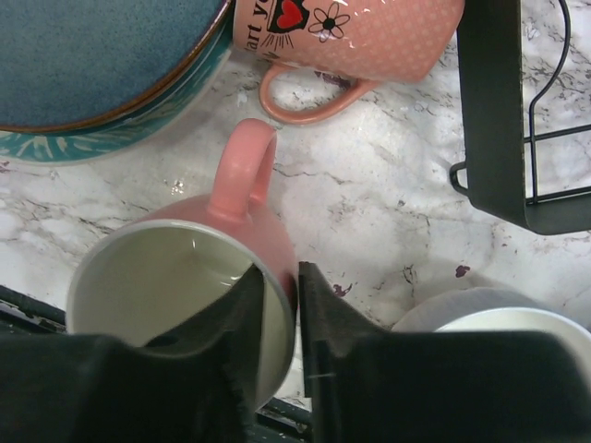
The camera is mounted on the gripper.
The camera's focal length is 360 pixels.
Are my jaws positioned on the right of the lettered salmon mug at pixel (x=374, y=41)? Yes or no?
=> no
Should the teal plate at pixel (x=33, y=148) be moved right or left so that it lands in the horizontal middle of the photo?
=> right
Which direction in the image, down or up, should the teal plate at pixel (x=33, y=148) be moved toward the lettered salmon mug at pixel (x=374, y=41)?
=> up
